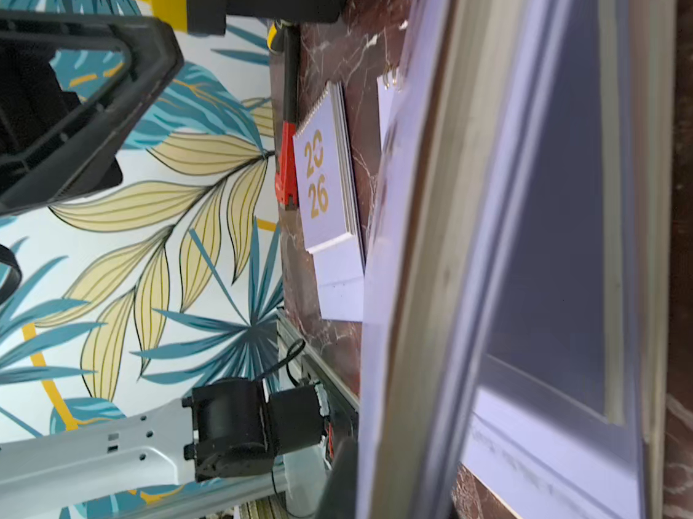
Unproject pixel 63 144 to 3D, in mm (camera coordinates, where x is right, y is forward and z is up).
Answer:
(-98, 152, 38)

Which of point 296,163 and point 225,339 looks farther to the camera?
point 225,339

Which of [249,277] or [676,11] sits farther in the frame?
[249,277]

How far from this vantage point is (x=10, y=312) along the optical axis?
2.179ft

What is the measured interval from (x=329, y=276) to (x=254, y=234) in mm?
347

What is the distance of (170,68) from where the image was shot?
0.147 metres

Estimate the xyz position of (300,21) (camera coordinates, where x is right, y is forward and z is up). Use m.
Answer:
(-0.040, 0.363, 0.200)

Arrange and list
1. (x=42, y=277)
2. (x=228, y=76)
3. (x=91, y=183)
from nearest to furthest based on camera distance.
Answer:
(x=91, y=183)
(x=42, y=277)
(x=228, y=76)

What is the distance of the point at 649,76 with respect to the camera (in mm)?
120

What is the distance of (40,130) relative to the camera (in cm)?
16.2

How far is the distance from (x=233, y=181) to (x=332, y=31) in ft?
1.321

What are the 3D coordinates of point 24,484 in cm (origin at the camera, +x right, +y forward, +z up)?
(-26.6, 38.8, -17.4)

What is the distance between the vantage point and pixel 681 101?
11.8 centimetres

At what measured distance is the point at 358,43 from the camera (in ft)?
1.124

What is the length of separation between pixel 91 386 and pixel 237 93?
1.667ft

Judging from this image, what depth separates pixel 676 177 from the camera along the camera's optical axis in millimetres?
123

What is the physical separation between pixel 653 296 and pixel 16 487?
0.481 m

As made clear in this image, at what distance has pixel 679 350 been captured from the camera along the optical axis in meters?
0.129

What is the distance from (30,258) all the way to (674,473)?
0.782 metres

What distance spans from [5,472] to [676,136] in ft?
1.684

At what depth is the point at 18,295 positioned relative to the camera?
66.4cm

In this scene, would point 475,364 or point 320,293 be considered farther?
point 320,293

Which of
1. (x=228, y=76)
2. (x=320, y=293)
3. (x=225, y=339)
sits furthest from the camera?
(x=225, y=339)
